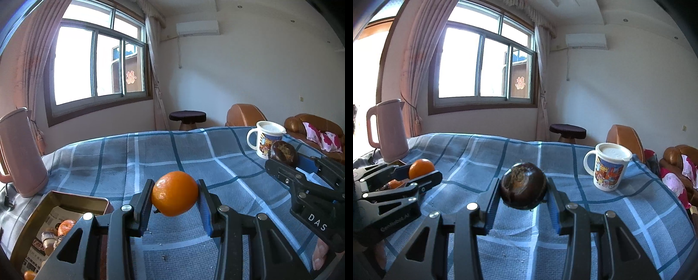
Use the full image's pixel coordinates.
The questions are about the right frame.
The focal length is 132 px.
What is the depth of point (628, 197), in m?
0.21
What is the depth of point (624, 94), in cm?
157.8
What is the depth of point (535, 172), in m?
0.10
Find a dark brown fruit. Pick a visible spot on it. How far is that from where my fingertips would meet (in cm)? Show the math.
Where the fingertips would meet: pixel (522, 183), depth ~ 12.9 cm
Dark brown fruit: pixel (523, 185), depth ~ 9.8 cm
Forward = object depth - fingertip depth = 9.8 - 12.9 = -3.1 cm
Right of the fingertips ~ 0.0 cm
Down from the fingertips ~ -0.7 cm
Straight-line distance = sqrt(forward**2 + right**2 + down**2) = sqrt((-3.1)**2 + 0.0**2 + (-0.7)**2) = 3.2 cm
